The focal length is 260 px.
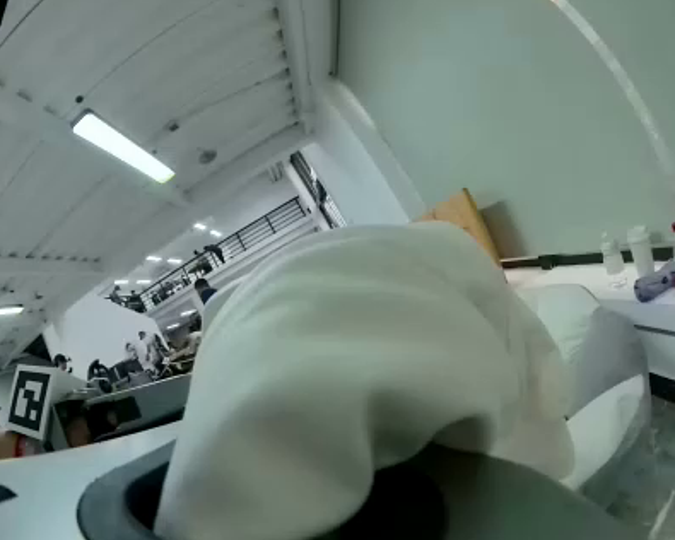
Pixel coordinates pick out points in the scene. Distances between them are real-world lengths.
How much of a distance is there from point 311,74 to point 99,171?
241.4cm

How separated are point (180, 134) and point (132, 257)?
224.4 cm

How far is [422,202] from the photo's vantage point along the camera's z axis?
2.394 meters

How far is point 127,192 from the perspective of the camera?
238.7 centimetres

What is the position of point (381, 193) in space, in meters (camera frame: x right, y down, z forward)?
(0.460, -0.758, 2.633)

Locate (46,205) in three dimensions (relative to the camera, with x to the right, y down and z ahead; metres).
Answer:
(-2.942, -0.772, 1.567)

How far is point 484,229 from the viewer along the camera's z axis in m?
1.483

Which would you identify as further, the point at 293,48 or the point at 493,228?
the point at 293,48

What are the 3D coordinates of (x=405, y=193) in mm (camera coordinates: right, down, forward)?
(636, -686, 2390)

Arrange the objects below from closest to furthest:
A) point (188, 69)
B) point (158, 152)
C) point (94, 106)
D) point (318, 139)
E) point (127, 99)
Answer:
point (94, 106) < point (127, 99) < point (188, 69) < point (158, 152) < point (318, 139)

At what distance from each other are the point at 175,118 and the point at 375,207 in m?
2.324

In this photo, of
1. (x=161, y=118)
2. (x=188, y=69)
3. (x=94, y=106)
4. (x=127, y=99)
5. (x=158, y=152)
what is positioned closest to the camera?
(x=94, y=106)

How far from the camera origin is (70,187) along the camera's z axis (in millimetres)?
1674

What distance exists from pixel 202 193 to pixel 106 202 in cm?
135.5

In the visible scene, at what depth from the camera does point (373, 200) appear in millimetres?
2936

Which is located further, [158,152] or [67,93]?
[158,152]

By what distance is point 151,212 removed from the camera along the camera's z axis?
3120mm

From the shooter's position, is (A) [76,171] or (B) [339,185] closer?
(A) [76,171]

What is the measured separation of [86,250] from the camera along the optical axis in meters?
2.658

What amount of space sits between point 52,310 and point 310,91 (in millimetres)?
5437

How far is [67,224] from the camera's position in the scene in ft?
6.546

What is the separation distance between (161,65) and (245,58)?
79.7 centimetres

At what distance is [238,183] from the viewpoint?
3.447 metres
